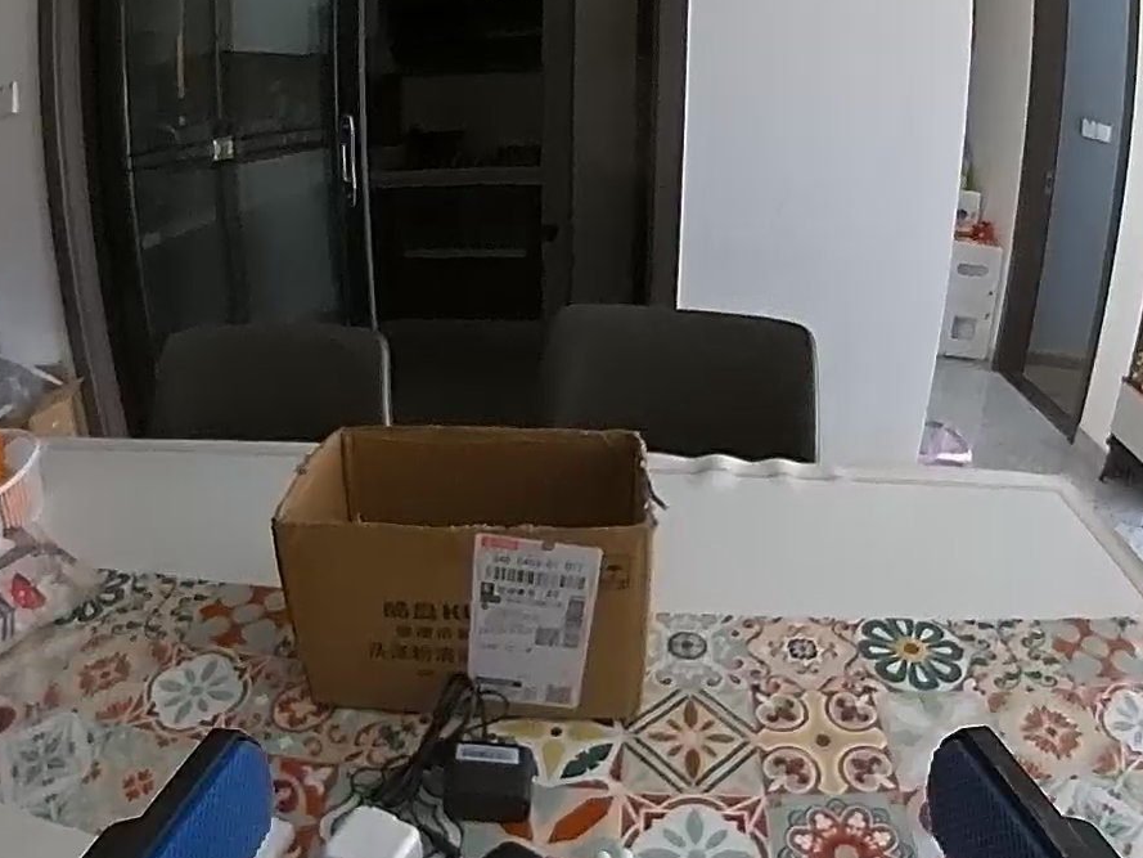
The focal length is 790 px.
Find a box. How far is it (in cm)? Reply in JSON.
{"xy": [427, 501], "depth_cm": 62.4}
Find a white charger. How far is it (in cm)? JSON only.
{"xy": [369, 849], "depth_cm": 39.8}
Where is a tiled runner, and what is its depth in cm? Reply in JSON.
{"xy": [763, 786], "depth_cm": 48.0}
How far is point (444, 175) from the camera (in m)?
3.284
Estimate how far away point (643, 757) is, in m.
0.504
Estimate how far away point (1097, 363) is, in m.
2.613
